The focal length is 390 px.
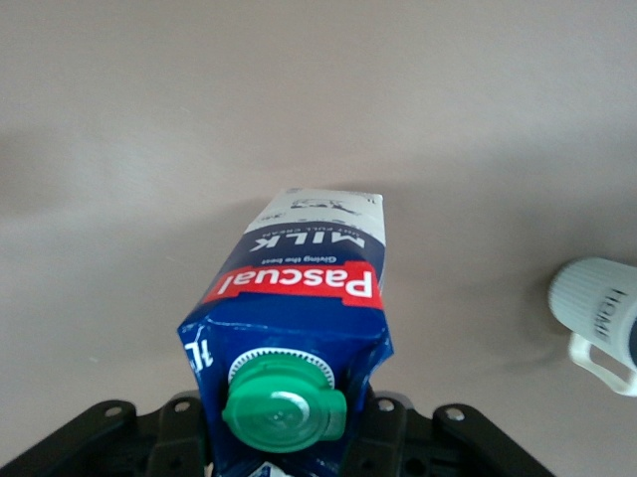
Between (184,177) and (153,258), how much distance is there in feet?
0.278

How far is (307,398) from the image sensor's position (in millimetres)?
106

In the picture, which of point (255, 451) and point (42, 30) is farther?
point (42, 30)

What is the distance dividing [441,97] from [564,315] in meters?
0.238

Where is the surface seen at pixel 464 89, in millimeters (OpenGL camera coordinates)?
(130, 140, -350)

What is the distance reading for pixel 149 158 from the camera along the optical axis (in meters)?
0.352

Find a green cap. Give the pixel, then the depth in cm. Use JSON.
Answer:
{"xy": [284, 407], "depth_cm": 10.6}

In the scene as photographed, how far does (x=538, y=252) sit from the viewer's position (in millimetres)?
381

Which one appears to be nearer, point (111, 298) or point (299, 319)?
point (299, 319)

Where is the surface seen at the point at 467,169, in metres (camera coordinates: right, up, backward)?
(0.138, 0.069, -0.363)

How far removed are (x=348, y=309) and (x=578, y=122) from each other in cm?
36.1

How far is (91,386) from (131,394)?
1.64 inches

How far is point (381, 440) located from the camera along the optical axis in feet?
0.332

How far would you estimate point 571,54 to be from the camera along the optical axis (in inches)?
13.66

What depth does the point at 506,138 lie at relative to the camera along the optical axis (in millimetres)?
359

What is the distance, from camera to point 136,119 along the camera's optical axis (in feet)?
1.134

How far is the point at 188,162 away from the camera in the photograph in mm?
354

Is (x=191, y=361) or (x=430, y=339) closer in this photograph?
(x=191, y=361)
